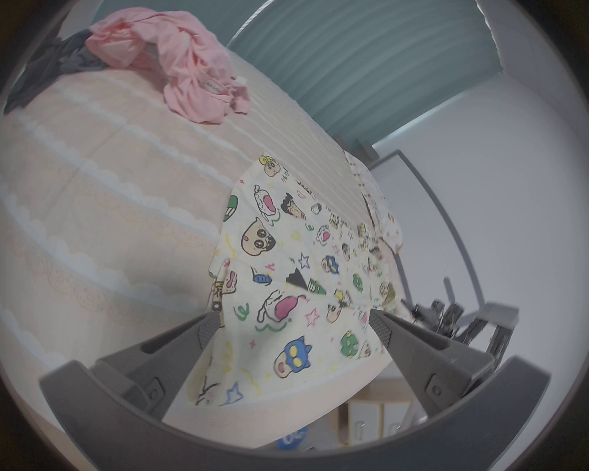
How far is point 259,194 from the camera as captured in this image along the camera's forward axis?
228 mm

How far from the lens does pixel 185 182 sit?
0.151 metres

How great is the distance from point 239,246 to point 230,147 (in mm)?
174

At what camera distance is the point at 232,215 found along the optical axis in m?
0.177

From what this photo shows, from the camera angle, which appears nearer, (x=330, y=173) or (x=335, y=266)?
(x=335, y=266)

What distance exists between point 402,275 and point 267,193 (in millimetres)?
1081

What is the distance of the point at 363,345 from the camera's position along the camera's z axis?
25.9cm

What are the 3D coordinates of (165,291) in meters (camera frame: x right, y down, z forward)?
(-0.101, 0.044, 0.100)

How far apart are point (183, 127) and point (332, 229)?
341 mm

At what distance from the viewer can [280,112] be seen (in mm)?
521

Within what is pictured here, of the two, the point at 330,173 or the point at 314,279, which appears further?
the point at 330,173

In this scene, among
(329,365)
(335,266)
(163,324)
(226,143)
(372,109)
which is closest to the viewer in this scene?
(163,324)

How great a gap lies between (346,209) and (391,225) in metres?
0.426

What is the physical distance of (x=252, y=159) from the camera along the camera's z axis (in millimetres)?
254

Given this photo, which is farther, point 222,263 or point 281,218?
point 281,218

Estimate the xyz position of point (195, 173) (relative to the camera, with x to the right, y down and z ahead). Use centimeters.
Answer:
(-11.8, -7.5, 16.4)

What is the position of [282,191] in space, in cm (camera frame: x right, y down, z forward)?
(-2.0, -7.8, 27.3)

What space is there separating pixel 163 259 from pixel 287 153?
0.363 metres

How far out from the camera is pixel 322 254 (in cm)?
29.5

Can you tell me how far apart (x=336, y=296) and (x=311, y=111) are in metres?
1.562

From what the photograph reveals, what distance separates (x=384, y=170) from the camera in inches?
50.40

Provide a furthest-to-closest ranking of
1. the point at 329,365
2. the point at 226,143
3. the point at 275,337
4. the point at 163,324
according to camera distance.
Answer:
1. the point at 226,143
2. the point at 329,365
3. the point at 275,337
4. the point at 163,324

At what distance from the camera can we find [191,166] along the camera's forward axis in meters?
0.164
